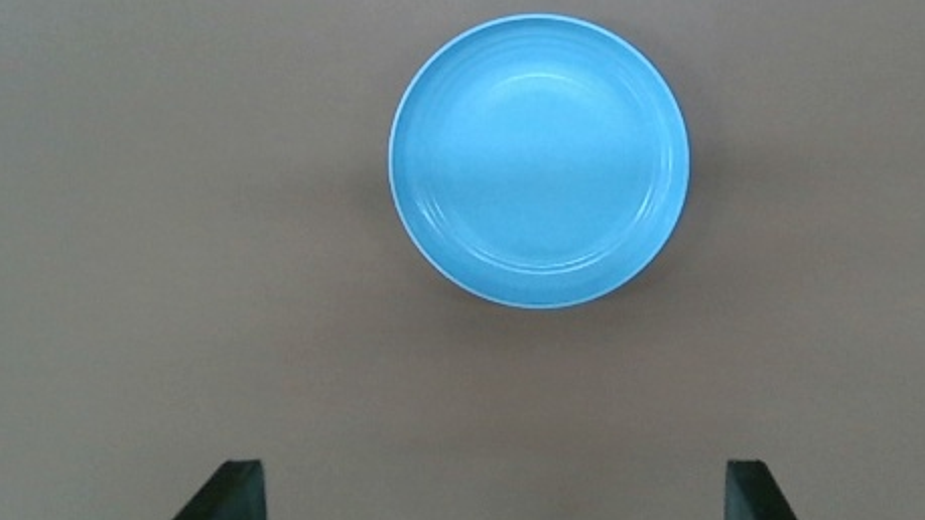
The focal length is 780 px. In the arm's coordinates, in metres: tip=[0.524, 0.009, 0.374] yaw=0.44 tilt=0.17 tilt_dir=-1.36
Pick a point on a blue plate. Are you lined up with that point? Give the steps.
Blue plate: pixel (537, 148)
Going straight down, the gripper lands at: (552, 133)
Error right in the picture ≈ -0.010 m
Error up in the picture ≈ -0.011 m
Picture right, in the arm's axes = (cos(yaw), sin(yaw)) = (cos(0.44), sin(0.44)) = (0.905, 0.426)
Picture up, in the arm's axes = (-sin(yaw), cos(yaw)) = (-0.426, 0.905)
Move = error right × picture right + error up × picture up = -0.010 × (0.905, 0.426) + (-0.011) × (-0.426, 0.905) = (-0.004, -0.014) m
New position = tip + move = (0.524, 0.009) + (-0.004, -0.014) = (0.520, -0.005) m
Length of the move = √((-0.004)² + (-0.014)²) = 0.015 m
Lined up (within 0.02 m)? 0.015 < 0.02, so yes
